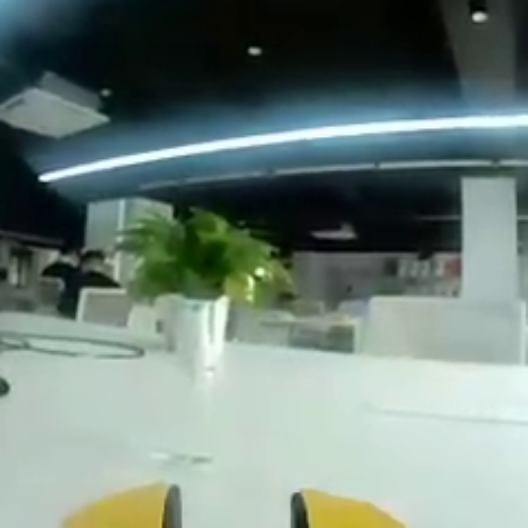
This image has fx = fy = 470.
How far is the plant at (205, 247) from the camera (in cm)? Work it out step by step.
Physical size ≈ 17.9 cm
Edge pixels: (204, 298), (207, 212)
Apparent size = √((207 - 204)² + (298 - 212)²) = 86 px
Distance from the camera = focal length · physical size / apparent size = 470 · 17.9 / 86 = 97.8 cm
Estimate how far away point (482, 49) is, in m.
2.68
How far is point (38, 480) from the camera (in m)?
0.25
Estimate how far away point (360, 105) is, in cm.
366.2
